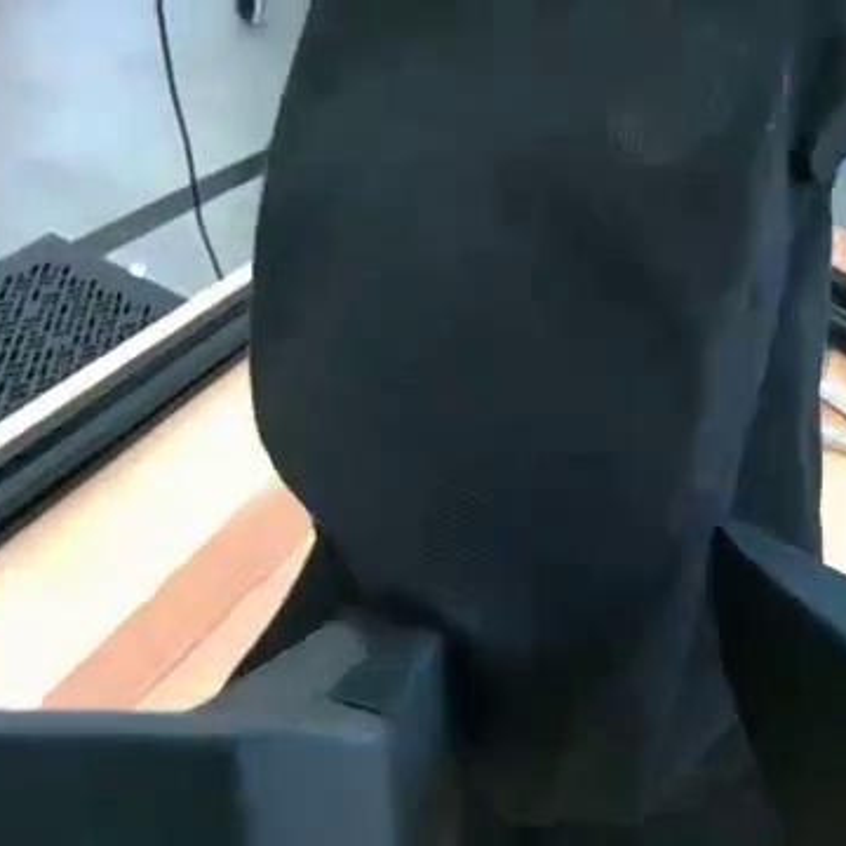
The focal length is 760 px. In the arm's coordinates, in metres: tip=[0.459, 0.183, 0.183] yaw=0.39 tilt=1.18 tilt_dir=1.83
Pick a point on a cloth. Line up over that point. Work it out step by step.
Cloth: pixel (555, 374)
Spot straight below the gripper: (607, 563)
Gap right in the image: about -0.015 m
Gap up in the image: about 0.007 m
Image right, in the arm's axes = (cos(yaw), sin(yaw)) = (cos(0.39), sin(0.39)) = (0.925, 0.380)
Image up, in the arm's axes = (-sin(yaw), cos(yaw)) = (-0.380, 0.925)
Move = gap right * image right + gap up * image up = -0.015 * (0.925, 0.380) + 0.007 * (-0.380, 0.925) = (-0.017, 0.001) m
Goal = tip + move = (0.459, 0.183) + (-0.017, 0.001) = (0.442, 0.184) m
Length of the move = sqrt((-0.017)^2 + 0.001^2) = 0.017 m
Lined up to begin with (within 0.02 m)? 0.017 < 0.02, so yes
